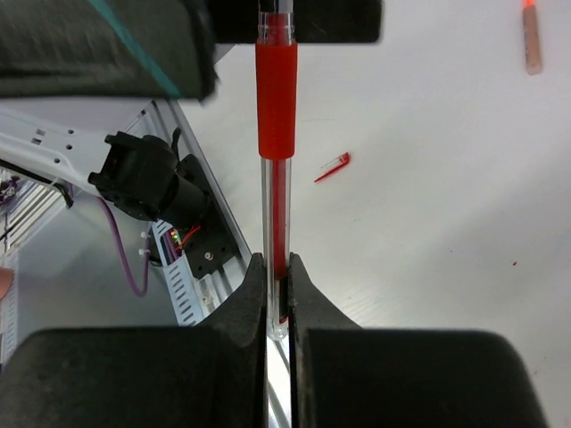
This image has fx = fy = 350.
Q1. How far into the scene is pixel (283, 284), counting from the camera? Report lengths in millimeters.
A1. 125

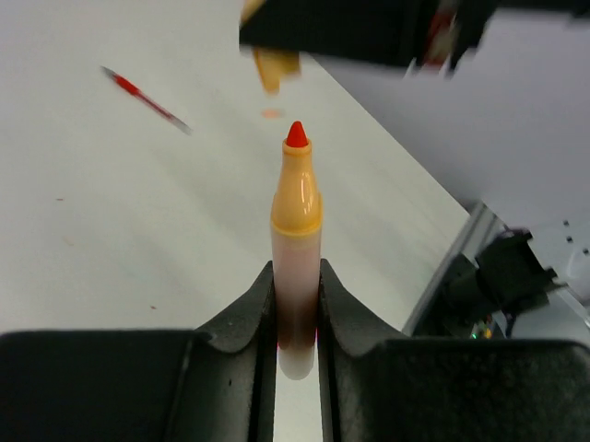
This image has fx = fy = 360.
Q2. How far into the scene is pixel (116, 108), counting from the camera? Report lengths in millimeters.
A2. 428

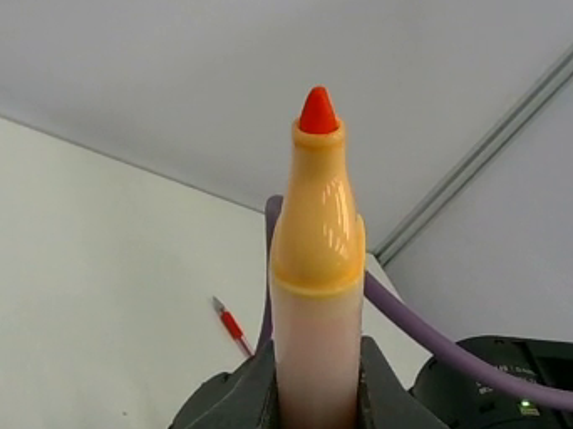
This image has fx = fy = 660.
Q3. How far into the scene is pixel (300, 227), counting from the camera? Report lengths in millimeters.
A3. 93

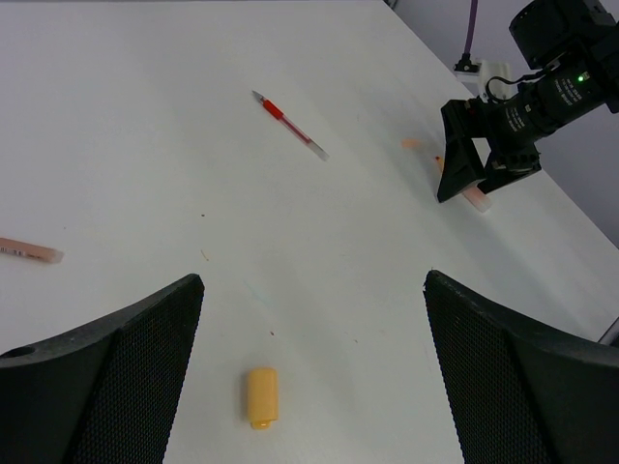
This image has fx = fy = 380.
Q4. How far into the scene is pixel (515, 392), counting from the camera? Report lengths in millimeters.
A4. 83

